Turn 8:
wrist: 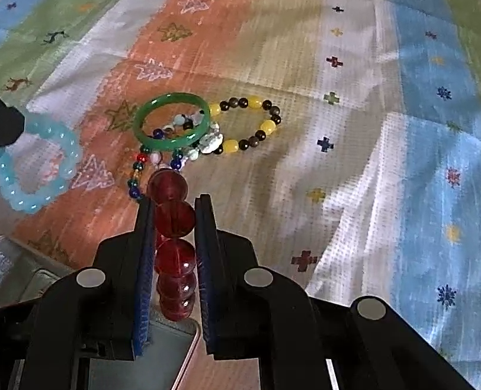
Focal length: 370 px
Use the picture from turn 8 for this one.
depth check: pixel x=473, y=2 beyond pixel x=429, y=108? yes
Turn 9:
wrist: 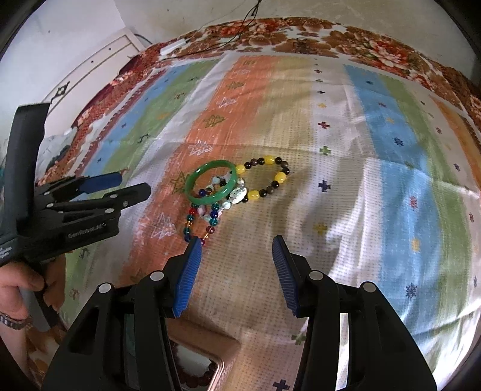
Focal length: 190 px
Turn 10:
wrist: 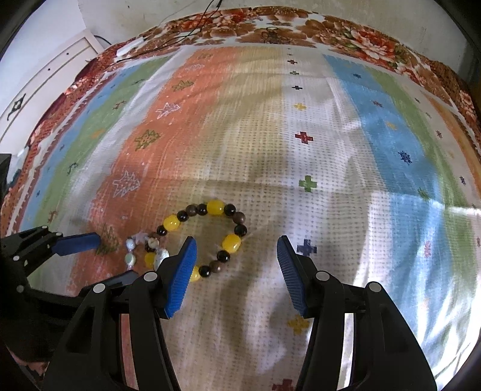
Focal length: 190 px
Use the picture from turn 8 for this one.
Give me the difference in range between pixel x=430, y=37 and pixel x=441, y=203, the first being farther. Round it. 0.12m
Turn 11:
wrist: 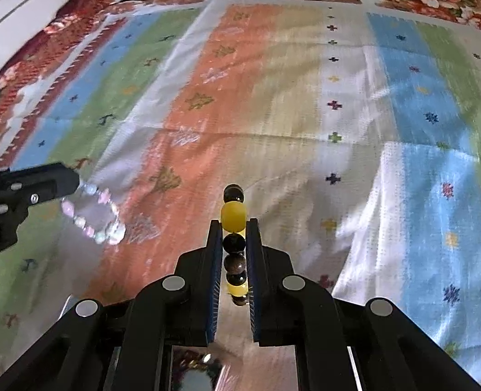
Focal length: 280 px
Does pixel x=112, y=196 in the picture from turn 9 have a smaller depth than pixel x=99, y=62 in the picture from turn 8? yes
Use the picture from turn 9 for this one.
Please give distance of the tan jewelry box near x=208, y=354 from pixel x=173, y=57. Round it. 0.94m
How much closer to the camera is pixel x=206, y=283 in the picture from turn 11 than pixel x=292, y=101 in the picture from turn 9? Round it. 0.22m
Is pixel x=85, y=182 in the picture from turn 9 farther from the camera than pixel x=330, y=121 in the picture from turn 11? no
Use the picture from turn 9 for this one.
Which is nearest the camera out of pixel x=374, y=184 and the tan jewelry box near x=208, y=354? the tan jewelry box near x=208, y=354
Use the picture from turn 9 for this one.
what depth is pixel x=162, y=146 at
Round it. 0.30m
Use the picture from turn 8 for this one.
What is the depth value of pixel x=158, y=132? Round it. 0.32m
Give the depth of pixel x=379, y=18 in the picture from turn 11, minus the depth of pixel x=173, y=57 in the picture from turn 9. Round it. -0.15m
